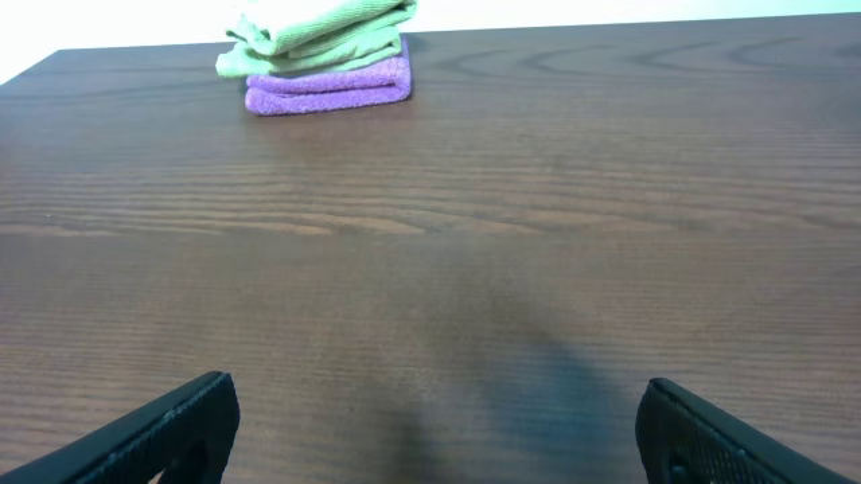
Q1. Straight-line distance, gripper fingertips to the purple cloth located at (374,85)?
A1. 36.2 cm.

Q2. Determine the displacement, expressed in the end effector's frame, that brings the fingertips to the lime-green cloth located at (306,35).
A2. 11.0 cm to the left / 6.8 cm up / 34.2 cm forward.

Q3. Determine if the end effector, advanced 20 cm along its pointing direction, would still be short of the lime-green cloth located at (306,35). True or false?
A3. True.

